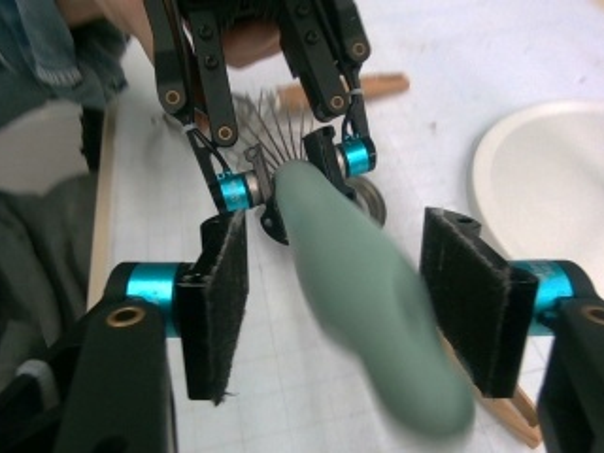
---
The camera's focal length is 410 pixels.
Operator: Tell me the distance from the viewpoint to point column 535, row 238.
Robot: about 25.9 cm
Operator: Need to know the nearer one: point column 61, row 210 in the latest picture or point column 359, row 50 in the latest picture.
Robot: point column 359, row 50 in the latest picture
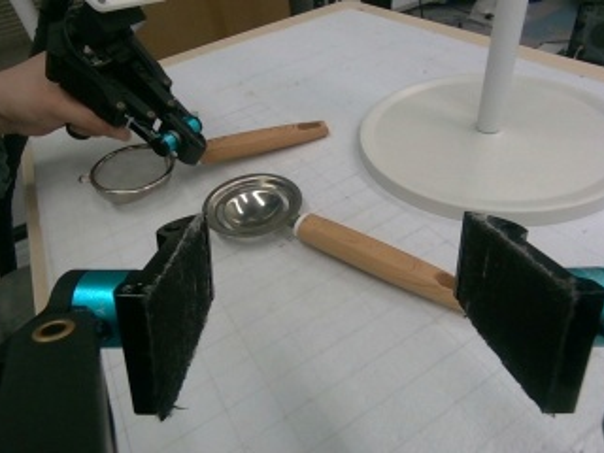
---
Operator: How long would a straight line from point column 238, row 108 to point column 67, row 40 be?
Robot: about 19.0 cm
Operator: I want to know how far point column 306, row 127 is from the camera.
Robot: about 37.1 cm
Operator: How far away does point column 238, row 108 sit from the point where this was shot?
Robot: about 44.8 cm
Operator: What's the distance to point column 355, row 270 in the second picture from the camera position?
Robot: about 25.9 cm
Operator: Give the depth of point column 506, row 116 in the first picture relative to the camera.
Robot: about 34.2 cm
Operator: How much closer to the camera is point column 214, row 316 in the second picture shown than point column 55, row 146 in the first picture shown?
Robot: 102.9 cm
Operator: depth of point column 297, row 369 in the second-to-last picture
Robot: about 22.4 cm
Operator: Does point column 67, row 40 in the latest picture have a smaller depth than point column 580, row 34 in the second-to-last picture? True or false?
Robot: true
